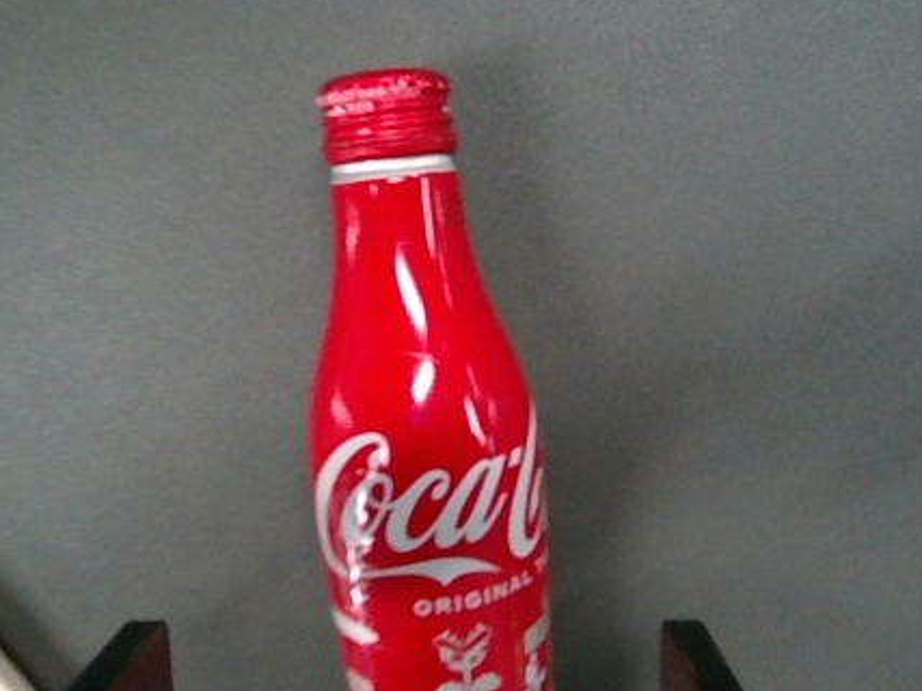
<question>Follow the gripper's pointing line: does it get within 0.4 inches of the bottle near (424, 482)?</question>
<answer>nope</answer>
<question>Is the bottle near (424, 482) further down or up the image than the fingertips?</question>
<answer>up</answer>
